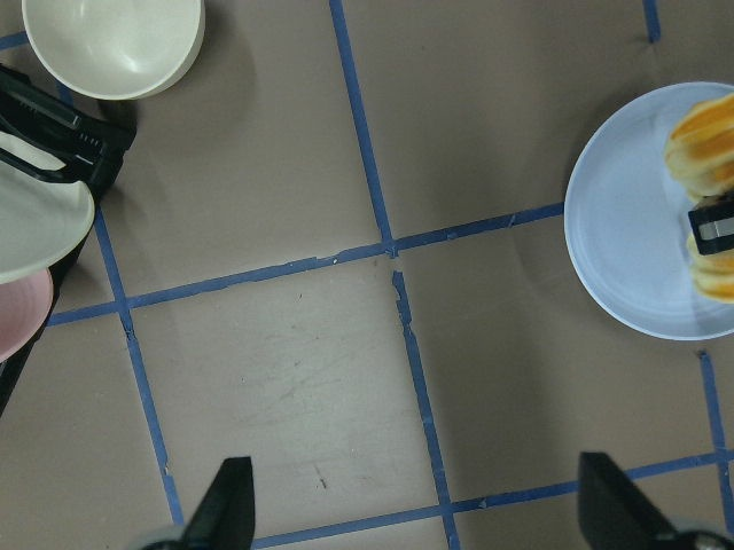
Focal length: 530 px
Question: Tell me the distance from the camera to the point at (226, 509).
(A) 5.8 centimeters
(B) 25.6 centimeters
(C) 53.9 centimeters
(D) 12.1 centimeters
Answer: D

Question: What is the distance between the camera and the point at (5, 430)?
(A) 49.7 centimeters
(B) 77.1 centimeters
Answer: A

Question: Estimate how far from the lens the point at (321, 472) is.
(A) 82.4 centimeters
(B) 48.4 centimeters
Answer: B

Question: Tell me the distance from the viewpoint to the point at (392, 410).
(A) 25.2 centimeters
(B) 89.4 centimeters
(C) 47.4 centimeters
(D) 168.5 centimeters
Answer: C

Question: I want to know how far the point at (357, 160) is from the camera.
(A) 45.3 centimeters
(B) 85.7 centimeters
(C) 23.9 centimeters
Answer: A

